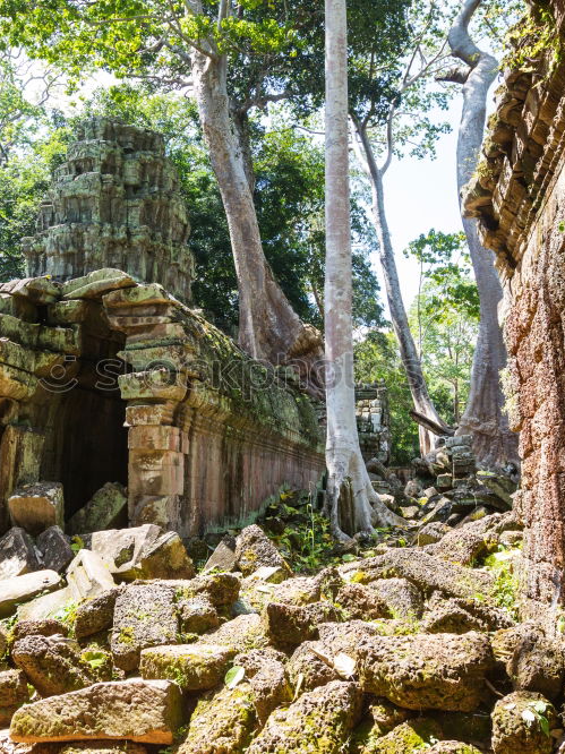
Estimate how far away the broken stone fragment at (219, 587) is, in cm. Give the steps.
Edge pixels: (191, 588), (240, 588)
True size ≈ 31.8 cm
Size in the image = 240 − 191 = 49 px
Focal length ≈ 690 px
Depth = focal length × true size ÷ size in the image = 690 × 31.8 ÷ 49 = 447.8 cm
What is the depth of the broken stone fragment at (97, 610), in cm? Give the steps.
Edge pixels: (120, 587), (74, 637)
True size ≈ 42.0 cm
Size in the image = √((120 − 74)² + (637 − 587)²) = 68 px
Depth = focal length × true size ÷ size in the image = 690 × 42.0 ÷ 68 = 426.2 cm
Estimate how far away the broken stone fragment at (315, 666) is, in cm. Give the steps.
Edge pixels: (288, 676), (335, 654)
True size ≈ 24.3 cm
Size in the image = √((335 − 288)² + (676 − 654)²) = 52 px
Depth = focal length × true size ÷ size in the image = 690 × 24.3 ÷ 52 = 322.4 cm
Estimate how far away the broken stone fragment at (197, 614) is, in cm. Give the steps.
Edge pixels: (179, 617), (221, 617)
True size ≈ 25.2 cm
Size in the image = 221 − 179 = 42 px
Depth = focal length × true size ÷ size in the image = 690 × 25.2 ÷ 42 = 414.0 cm
